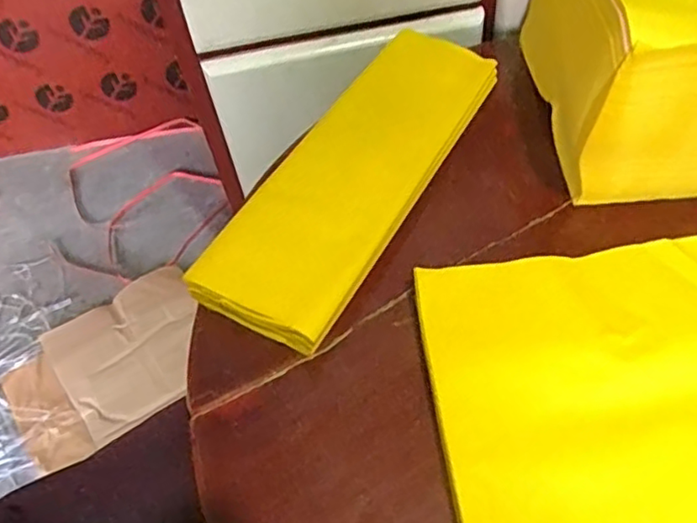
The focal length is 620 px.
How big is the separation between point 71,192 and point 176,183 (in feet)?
0.740

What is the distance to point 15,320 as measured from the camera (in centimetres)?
111.0

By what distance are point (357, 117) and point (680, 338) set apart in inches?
12.48

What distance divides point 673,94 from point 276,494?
37.6 cm

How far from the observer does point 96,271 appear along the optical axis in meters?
1.210

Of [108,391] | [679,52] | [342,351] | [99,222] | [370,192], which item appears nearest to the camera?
[679,52]

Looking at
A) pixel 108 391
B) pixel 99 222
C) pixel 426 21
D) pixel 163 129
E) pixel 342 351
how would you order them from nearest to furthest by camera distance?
pixel 342 351 → pixel 426 21 → pixel 108 391 → pixel 99 222 → pixel 163 129

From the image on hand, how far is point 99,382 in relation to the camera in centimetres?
101.4

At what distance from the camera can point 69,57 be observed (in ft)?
4.124

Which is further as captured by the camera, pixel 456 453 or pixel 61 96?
pixel 61 96

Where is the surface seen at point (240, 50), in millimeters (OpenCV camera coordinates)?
(-124, -241, 705)

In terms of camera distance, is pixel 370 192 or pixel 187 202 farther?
pixel 187 202

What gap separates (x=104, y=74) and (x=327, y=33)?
77.5 cm

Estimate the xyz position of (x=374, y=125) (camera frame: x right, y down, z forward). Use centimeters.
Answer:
(2.3, -12.2, 55.6)

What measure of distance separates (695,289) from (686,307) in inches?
0.69

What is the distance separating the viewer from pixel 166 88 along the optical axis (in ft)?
4.432

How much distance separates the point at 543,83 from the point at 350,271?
0.302m

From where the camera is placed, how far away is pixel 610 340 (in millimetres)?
425

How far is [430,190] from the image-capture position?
1.872ft

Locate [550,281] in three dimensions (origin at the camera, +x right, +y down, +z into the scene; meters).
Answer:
(0.149, 0.015, 0.456)

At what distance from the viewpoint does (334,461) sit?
41.7 centimetres

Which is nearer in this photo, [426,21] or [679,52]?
[679,52]

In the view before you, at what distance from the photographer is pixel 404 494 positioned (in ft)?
1.316
